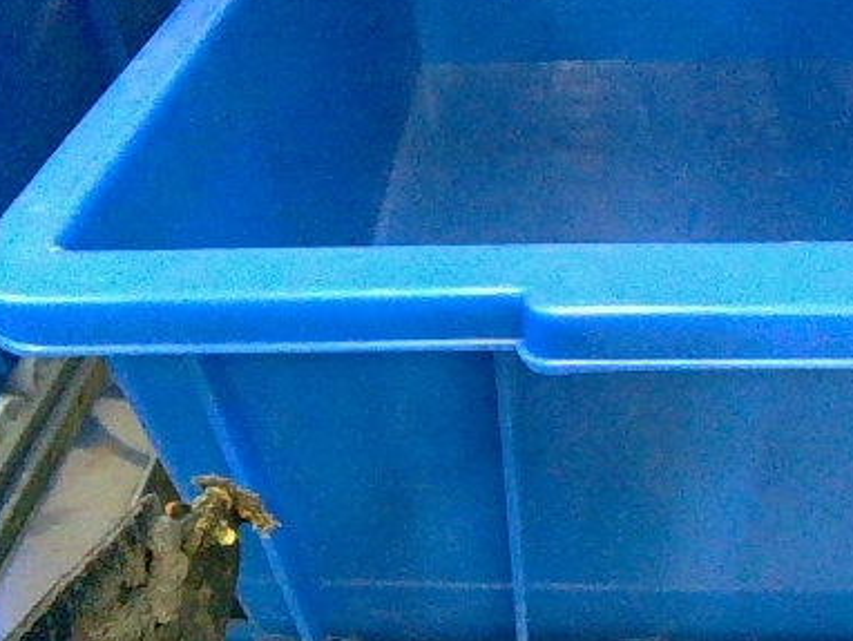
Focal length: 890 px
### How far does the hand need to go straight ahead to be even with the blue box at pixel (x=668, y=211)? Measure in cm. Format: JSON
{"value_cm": 38.7}

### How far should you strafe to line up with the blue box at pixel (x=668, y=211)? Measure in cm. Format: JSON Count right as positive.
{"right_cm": 5.8}

